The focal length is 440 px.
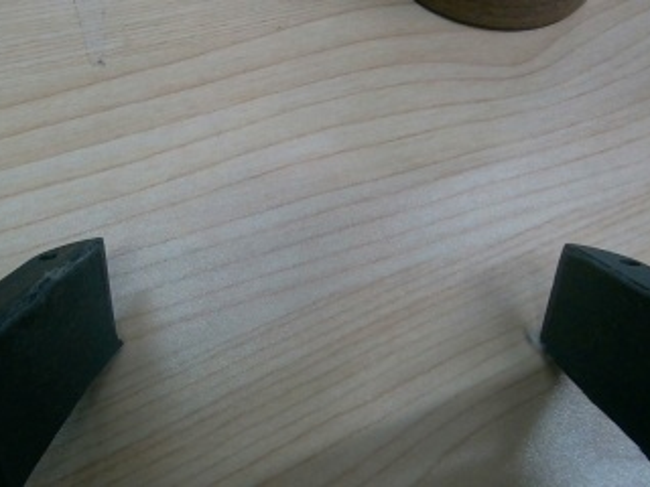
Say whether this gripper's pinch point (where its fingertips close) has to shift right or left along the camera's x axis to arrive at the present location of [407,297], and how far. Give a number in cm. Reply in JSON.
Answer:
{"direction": "right", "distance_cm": 1.9}

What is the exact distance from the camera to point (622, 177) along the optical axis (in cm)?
12.2

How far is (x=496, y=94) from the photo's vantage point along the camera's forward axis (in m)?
0.131

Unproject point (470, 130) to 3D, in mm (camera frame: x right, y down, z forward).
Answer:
(39, -31, 125)

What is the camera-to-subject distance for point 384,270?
4.13 inches

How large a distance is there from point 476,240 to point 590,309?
0.035 metres

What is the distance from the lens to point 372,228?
0.109 m

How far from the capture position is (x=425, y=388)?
9.5cm

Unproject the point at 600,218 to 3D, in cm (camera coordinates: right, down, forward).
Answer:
(6.8, -0.6, 11.6)

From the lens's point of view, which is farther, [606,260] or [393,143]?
[393,143]

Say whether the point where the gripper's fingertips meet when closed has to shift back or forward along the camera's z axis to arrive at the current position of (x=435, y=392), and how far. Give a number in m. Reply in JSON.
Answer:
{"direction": "back", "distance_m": 0.019}

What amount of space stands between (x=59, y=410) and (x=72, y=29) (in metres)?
0.116

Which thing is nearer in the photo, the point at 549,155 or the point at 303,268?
the point at 303,268

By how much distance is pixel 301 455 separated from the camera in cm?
8.7

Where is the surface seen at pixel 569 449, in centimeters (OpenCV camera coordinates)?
(4.9, 4.1, 9.2)

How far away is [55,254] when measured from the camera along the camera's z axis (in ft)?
0.239

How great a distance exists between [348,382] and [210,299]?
0.116 feet

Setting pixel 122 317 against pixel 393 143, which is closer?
pixel 122 317

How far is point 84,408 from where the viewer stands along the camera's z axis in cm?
8.6

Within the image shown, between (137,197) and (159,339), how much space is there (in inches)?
1.44

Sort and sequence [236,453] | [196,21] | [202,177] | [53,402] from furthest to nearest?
[196,21]
[202,177]
[236,453]
[53,402]

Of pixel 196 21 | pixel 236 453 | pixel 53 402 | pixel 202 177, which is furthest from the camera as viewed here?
pixel 196 21

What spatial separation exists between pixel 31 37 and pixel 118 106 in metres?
0.039

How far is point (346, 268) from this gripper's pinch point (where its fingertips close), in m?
0.011

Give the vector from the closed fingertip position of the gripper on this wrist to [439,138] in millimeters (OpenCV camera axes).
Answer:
(31, -36, 9)

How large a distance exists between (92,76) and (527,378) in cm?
13.5

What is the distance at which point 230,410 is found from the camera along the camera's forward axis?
0.089 meters
